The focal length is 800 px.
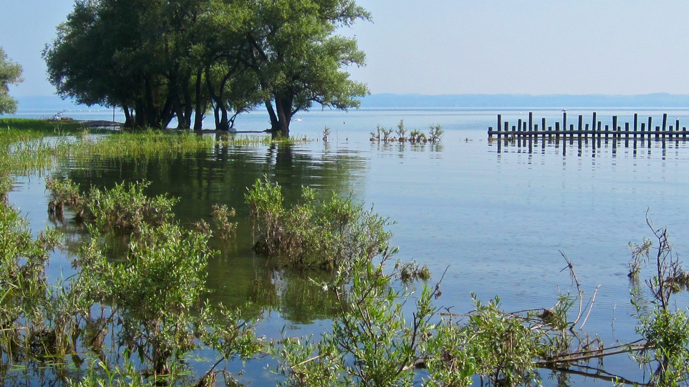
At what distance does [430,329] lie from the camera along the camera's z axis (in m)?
6.48

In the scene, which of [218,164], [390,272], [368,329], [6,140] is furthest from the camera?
[6,140]

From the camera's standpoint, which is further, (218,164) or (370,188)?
(218,164)

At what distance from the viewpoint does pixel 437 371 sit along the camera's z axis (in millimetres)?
5751

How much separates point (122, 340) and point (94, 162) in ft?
83.6

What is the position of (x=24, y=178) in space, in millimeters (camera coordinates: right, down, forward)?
(-10086, -482, 25418)

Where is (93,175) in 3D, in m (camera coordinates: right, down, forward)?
(-8.18, -0.58, 26.24)

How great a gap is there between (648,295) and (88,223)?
9907mm

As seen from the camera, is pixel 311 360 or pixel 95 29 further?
pixel 95 29

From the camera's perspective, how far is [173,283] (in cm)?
706

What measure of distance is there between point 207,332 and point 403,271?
419 centimetres

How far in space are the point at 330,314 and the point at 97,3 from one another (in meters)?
50.4

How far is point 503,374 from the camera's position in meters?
7.46

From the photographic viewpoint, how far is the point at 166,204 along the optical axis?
574 inches

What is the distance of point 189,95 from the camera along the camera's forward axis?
5696cm

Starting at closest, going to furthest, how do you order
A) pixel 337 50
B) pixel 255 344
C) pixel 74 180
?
pixel 255 344 → pixel 74 180 → pixel 337 50

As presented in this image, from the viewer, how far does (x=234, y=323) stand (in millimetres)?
7232

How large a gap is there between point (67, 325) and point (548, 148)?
43746mm

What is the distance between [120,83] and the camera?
5419 centimetres

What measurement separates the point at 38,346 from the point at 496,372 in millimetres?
4626

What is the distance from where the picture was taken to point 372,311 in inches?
228

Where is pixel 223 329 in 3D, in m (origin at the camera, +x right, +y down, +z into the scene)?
(-1.11, 1.24, 7.34)

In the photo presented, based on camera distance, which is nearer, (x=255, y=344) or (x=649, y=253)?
(x=255, y=344)
